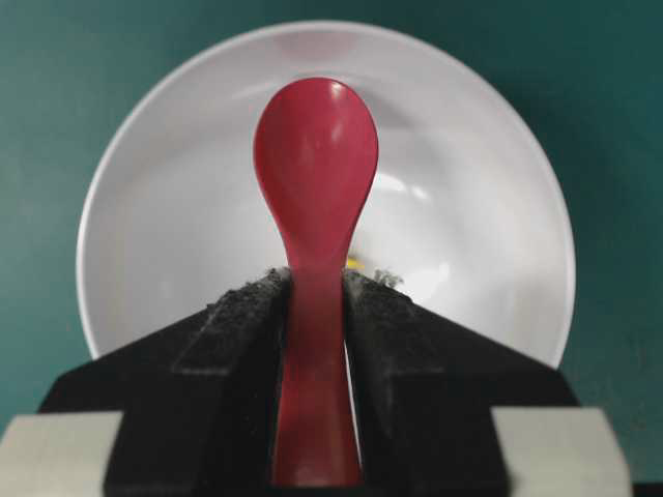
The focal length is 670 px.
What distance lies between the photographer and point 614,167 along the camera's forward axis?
27.2 centimetres

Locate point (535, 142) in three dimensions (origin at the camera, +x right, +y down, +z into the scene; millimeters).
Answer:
(64, -36, 207)

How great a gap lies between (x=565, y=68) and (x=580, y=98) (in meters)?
0.014

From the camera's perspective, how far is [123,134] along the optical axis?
0.223 meters

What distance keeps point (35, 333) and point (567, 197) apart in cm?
23.6

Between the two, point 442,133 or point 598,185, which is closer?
point 442,133

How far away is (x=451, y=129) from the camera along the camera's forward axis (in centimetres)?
23.3

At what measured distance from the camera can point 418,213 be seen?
10.40 inches

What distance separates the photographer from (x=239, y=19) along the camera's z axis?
0.924 feet

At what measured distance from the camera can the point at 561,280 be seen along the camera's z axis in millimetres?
208

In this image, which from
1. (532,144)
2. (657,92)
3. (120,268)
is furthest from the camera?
(657,92)

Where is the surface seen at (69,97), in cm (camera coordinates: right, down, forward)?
(-11.1, -6.9, 29.1)

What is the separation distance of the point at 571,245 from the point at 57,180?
0.214m

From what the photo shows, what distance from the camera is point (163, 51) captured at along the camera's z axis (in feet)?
0.939

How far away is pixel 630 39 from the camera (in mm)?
269

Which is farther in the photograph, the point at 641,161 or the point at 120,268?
the point at 641,161

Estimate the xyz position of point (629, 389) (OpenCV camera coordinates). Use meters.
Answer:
(0.123, 0.054, 0.275)

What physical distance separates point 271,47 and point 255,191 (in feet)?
0.204

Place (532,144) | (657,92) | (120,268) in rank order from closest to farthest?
(532,144) → (120,268) → (657,92)

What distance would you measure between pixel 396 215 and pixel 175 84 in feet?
0.323

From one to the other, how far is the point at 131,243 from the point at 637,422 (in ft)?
0.696

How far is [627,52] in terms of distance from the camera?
26.9 cm

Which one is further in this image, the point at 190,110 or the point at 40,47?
the point at 40,47
